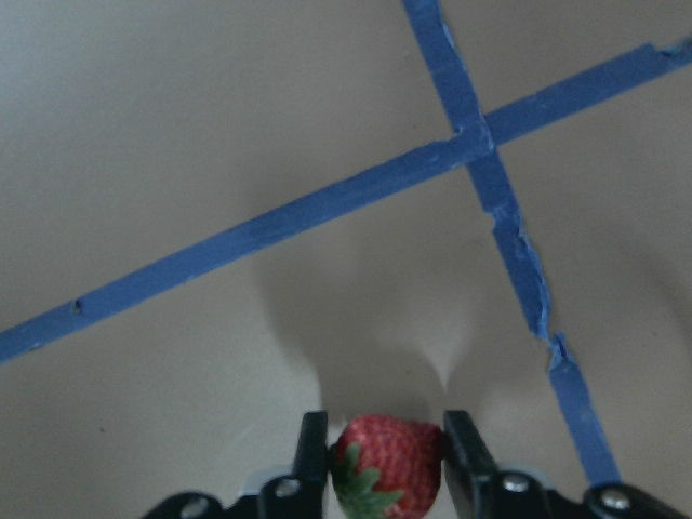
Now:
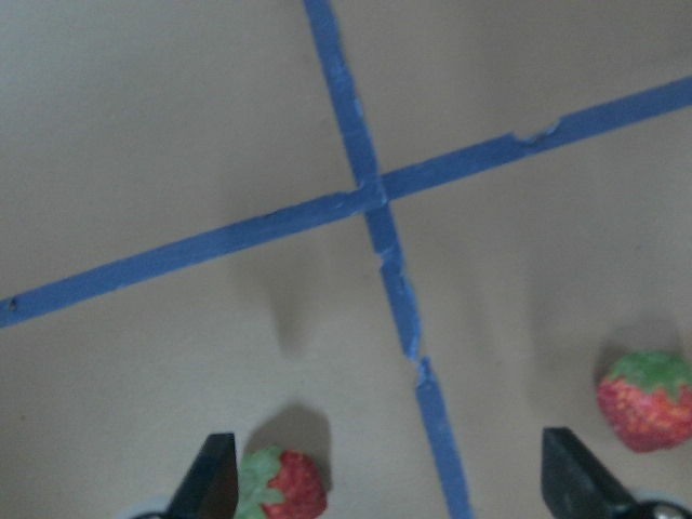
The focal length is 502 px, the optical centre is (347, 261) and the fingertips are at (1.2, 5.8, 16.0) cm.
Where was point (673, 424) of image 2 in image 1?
out of view
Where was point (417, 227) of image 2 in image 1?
[536, 175]
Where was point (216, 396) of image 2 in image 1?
[311, 394]
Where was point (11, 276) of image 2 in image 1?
[71, 275]
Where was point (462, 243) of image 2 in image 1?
[595, 189]
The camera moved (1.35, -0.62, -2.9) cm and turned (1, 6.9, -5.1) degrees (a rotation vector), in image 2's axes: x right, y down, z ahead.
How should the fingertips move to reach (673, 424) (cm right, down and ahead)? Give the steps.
Same point in image 1: out of view, so can't triangulate
Depth by eye ≈ 16.2 cm
Right of the camera = (x − centre x) × depth ÷ focal length = (673 − 347) × 16.2 ÷ 502 = 10.5 cm
Down from the camera = (y − centre y) × depth ÷ focal length = (424 − 261) × 16.2 ÷ 502 = 5.3 cm
Offset = (right, down, depth) − fingertips = (10.5, 5.3, 16.2) − (1.2, 5.8, 16.0) = (9.3, -0.5, 0.2) cm
Between the fingers? no
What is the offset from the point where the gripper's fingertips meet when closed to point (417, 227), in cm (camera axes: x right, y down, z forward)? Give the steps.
Same point in image 1: (536, 175)
Lens distortion: small
Corrected for the turn = (536, 175) rotated by (-1, -6.9, 5.1) degrees = (475, 201)
Shift in x = 475 − 417 = 58 px
Pixels from centre = 475 − 347 = 128 px
Depth = (focal length × move right − pixels from centre × move ahead) ÷ shift = (502 × 1.35 − 128 × (-2.9)) ÷ 58 = (677.7 − (-371.2)) ÷ 58 = 1048.9 ÷ 58 = 18.1 cm
Right of the camera = (x − centre x) × depth ÷ focal length = (417 − 347) × 18.1 ÷ 502 = 2.5 cm
Down from the camera = (y − centre y) × depth ÷ focal length = (227 − 261) × 18.1 ÷ 502 = -1.2 cm
Offset = (right, down, depth) − fingertips = (2.5, -1.2, 18.1) − (1.2, 5.8, 16.0) = (1.3, -7.0, 2.1) cm
Between the fingers? no
